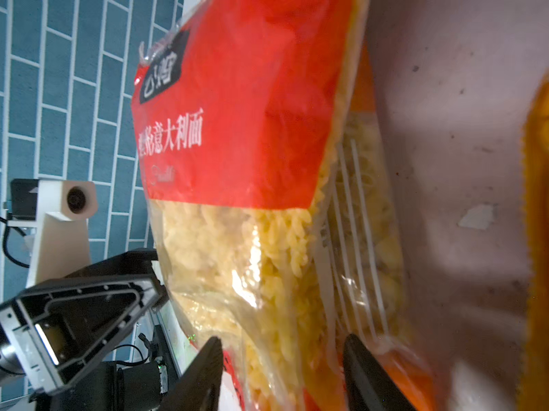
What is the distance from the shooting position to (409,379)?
64 mm

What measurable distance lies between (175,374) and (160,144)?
38.2cm

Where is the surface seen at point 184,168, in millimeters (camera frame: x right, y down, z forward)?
(-43, -16, 114)

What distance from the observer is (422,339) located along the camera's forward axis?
10.4 cm

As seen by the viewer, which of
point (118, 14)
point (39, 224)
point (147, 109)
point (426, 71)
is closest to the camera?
point (426, 71)

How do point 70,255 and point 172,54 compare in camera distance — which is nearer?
point 172,54

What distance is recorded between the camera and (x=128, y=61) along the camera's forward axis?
0.510m

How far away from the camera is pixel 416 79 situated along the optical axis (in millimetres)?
117

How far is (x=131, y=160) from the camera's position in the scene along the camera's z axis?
549 mm

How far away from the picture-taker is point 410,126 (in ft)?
0.383

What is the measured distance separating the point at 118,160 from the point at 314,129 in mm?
586

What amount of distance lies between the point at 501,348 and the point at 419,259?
0.131 ft

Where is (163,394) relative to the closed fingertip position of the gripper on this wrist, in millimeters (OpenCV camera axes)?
(-40, 9, -12)

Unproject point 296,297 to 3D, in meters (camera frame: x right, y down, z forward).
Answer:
(0.008, 0.031, 0.082)

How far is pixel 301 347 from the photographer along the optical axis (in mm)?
82

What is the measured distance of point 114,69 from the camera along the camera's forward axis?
19.64 inches

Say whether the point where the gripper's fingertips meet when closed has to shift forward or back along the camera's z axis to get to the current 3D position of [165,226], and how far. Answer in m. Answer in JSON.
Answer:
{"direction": "forward", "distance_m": 0.037}

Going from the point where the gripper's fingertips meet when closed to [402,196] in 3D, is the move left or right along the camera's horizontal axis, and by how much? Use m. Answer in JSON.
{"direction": "right", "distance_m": 0.064}

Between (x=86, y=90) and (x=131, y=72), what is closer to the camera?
(x=86, y=90)

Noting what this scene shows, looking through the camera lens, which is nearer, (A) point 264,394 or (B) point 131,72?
(A) point 264,394

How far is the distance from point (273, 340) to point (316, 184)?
0.179ft

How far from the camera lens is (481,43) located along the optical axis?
9.7 cm

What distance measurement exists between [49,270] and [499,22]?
0.294 m

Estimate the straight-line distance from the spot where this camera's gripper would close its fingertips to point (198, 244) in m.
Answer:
0.054

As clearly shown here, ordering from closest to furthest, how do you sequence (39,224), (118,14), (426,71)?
1. (426,71)
2. (39,224)
3. (118,14)

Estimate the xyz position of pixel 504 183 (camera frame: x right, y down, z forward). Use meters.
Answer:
(0.088, -0.008, 0.087)

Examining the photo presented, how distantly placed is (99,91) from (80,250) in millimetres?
433
